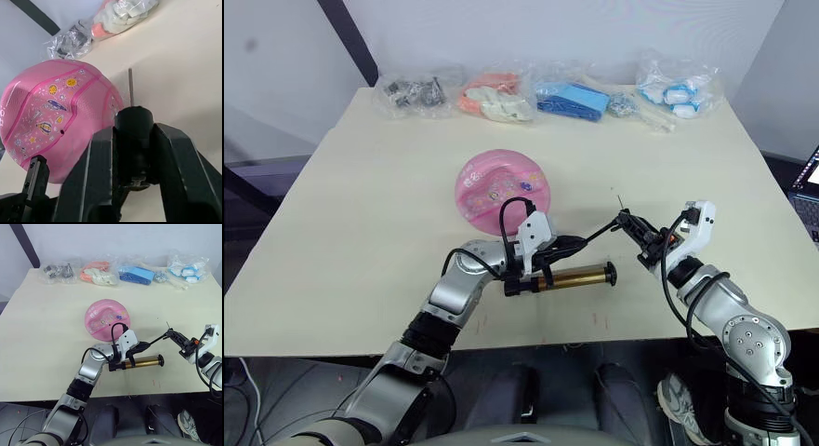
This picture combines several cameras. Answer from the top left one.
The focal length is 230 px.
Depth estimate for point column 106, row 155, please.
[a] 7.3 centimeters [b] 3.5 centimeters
a
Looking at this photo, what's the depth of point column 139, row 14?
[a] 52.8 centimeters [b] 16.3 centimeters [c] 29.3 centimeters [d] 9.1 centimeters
a
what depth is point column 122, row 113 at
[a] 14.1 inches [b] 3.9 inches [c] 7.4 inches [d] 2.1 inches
b
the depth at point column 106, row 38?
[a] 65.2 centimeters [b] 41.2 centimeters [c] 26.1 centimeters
a
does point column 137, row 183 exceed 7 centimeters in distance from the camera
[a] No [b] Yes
b
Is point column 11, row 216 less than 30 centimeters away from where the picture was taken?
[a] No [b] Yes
b
